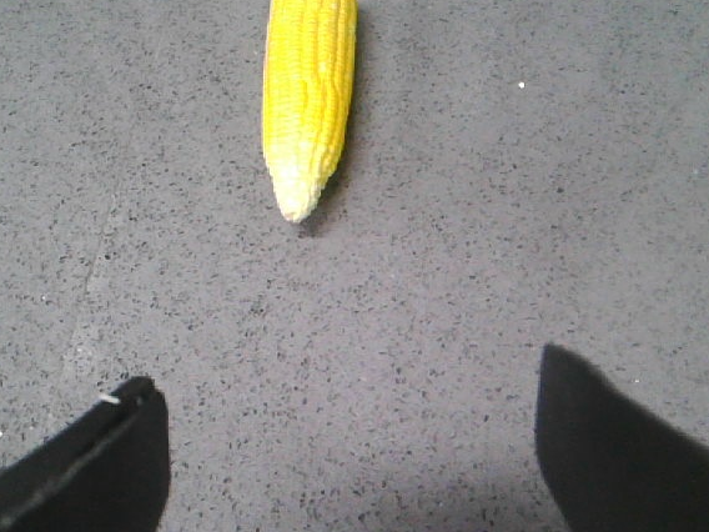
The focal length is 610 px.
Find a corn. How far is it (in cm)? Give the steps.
Pixel: (307, 80)
Edges: (264, 88), (349, 95)
Apparent span = sqrt((349 - 264)^2 + (95 - 88)^2) = 85 px
True span ≈ 4.5 cm
Depth = focal length * true span / apparent span = 610 * 4.5 / 85 = 32.3 cm
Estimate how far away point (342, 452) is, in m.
0.252
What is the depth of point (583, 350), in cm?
27.4
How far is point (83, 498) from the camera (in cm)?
8.3
